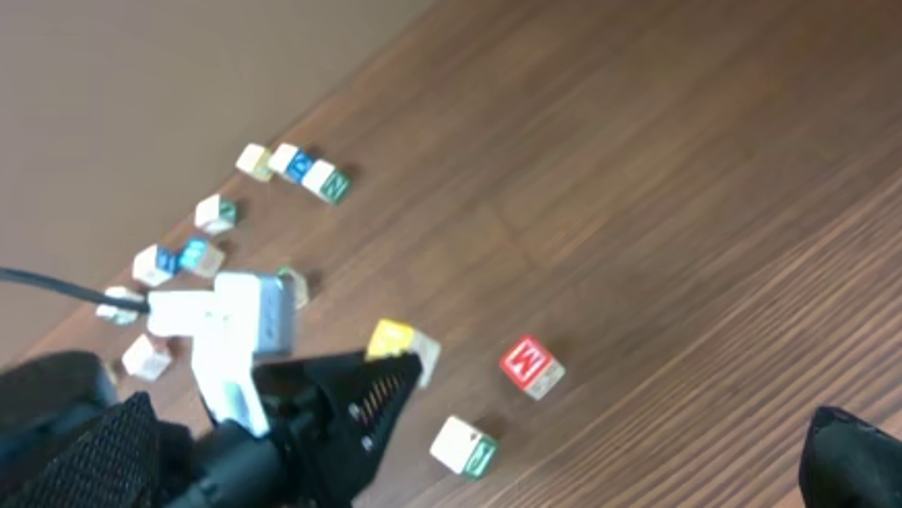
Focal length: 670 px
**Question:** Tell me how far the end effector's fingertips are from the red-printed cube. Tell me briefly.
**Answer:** 39.8 centimetres.

